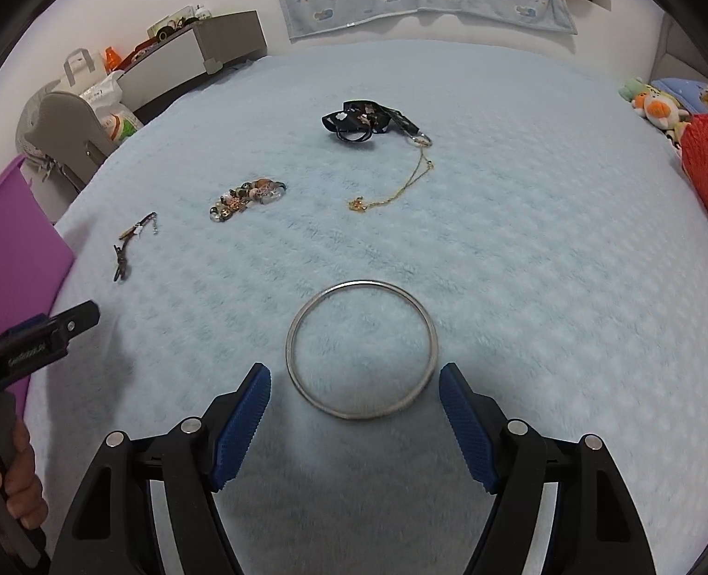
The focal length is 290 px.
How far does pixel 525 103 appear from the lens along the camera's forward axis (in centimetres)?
29.2

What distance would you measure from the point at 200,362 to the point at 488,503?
15.8 cm

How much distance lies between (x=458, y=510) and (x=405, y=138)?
0.275 metres

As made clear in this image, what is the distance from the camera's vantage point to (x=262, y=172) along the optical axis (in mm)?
235

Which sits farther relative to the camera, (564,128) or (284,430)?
(564,128)

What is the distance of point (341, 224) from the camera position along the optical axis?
178 mm

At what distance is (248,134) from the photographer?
30.2 centimetres

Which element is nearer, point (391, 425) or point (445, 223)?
point (391, 425)

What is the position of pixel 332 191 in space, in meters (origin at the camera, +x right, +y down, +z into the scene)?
(-0.016, -0.071, 0.200)

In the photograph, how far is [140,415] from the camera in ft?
0.395

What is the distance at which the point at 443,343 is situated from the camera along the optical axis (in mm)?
126

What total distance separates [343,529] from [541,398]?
0.104 metres

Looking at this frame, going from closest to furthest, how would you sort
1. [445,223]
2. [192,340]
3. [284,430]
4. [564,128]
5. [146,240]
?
[284,430] < [192,340] < [445,223] < [146,240] < [564,128]

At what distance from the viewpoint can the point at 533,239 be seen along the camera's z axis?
0.501 feet

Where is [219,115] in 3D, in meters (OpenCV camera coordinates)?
(-0.242, -0.315, 0.403)

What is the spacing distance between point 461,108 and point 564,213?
0.198 m

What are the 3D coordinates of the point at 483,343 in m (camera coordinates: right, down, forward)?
(0.061, 0.026, 0.122)

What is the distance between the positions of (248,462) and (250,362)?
0.050 meters

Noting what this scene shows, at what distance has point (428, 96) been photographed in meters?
0.307

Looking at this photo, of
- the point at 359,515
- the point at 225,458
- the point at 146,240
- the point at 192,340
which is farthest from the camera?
the point at 146,240

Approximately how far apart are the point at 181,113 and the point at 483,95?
0.680 meters

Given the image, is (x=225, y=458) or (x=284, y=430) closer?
(x=225, y=458)

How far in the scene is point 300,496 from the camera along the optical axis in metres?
0.094
